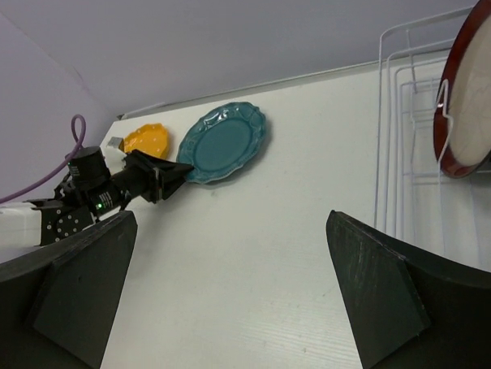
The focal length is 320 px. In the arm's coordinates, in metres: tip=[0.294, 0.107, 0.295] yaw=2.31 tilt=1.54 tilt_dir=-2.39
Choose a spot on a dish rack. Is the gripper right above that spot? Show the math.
Dish rack: pixel (440, 214)
Spot straight below the gripper: (359, 341)
Gap right in the picture ≈ 0.126 m
Gap up in the picture ≈ 0.128 m
Picture right, in the arm's axes = (cos(yaw), sin(yaw)) = (cos(2.31), sin(2.31)) = (-0.674, 0.739)
Picture up, in the arm's axes = (-sin(yaw), cos(yaw)) = (-0.739, -0.674)
Move = gap right * picture right + gap up * picture up = 0.126 * (-0.674, 0.739) + 0.128 * (-0.739, -0.674) = (-0.180, 0.007) m
Target = tip + move = (0.294, 0.107) + (-0.180, 0.007) = (0.114, 0.114) m
Distance to move = sqrt((-0.180)^2 + 0.007^2) = 0.180 m
Lined up (within 0.02 m)? 0.180 >= 0.02, so no
